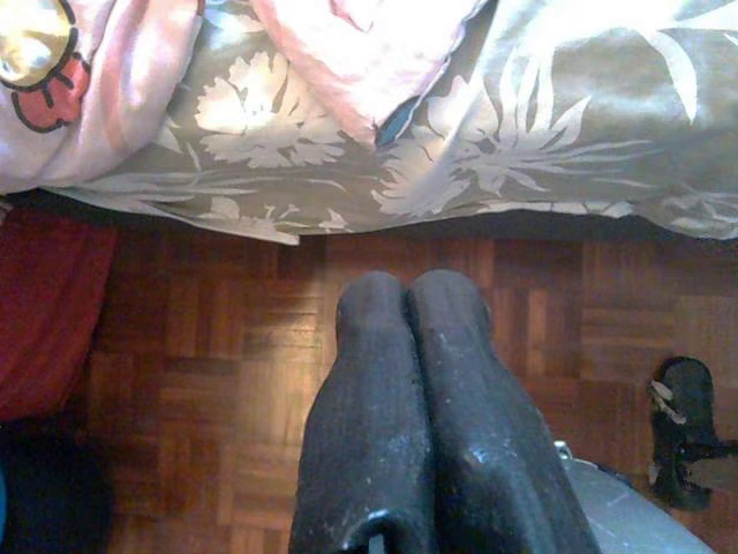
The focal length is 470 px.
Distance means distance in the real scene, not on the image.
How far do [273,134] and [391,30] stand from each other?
0.277 ft

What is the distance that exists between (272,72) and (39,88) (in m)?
0.113

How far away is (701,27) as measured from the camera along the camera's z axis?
20.0cm

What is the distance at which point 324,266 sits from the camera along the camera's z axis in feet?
2.255

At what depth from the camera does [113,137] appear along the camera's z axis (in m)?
0.248

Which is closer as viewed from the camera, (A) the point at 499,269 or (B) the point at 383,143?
(B) the point at 383,143

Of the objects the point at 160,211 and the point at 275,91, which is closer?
the point at 275,91

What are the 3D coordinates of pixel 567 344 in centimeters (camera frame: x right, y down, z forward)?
(27.2, 8.9, 63.3)

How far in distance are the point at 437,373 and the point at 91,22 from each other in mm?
243

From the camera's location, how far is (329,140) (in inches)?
10.08

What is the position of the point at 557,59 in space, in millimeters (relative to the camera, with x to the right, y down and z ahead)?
(88, -102, 214)

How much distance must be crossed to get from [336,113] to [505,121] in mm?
87

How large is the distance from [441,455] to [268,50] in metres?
0.227

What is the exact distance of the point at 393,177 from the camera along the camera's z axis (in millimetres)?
289

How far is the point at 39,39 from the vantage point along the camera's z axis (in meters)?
0.216

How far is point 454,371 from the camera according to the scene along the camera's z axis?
0.063 metres

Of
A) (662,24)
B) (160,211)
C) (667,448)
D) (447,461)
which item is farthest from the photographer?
(667,448)

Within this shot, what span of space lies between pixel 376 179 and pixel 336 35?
10.2 cm

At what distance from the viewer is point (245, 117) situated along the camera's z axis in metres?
0.248

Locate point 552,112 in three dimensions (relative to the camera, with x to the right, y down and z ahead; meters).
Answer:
(0.092, -0.083, 0.229)

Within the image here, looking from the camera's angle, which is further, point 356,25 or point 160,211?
point 160,211

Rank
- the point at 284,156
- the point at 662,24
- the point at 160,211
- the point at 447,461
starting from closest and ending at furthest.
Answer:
the point at 447,461
the point at 662,24
the point at 284,156
the point at 160,211

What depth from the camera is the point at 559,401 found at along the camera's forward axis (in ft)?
2.063
